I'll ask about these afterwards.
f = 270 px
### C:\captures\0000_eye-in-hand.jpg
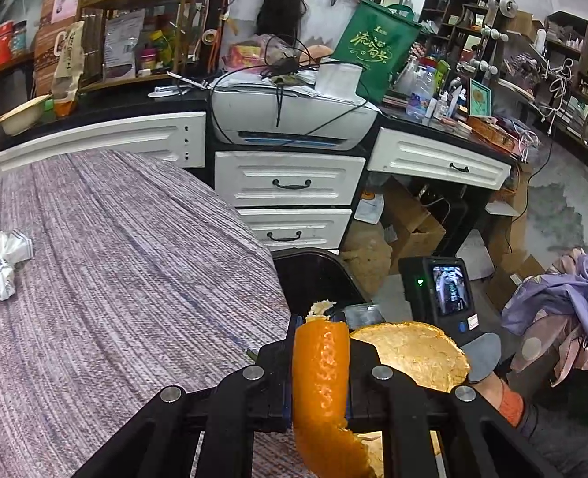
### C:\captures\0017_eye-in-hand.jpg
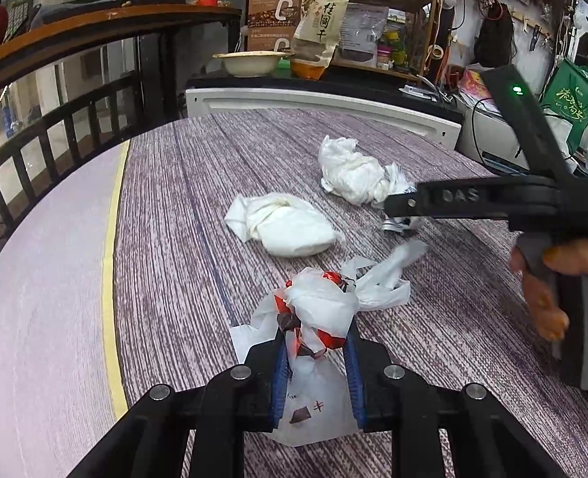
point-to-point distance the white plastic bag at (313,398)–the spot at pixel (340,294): 4.8 cm
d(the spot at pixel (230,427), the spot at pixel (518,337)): 21.8 cm
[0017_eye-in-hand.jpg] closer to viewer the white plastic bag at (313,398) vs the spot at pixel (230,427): the spot at pixel (230,427)
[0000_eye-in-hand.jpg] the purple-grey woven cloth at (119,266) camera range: 21.5 cm
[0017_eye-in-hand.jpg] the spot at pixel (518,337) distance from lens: 14.9 cm
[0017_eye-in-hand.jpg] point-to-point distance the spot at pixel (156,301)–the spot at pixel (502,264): 30.5 cm
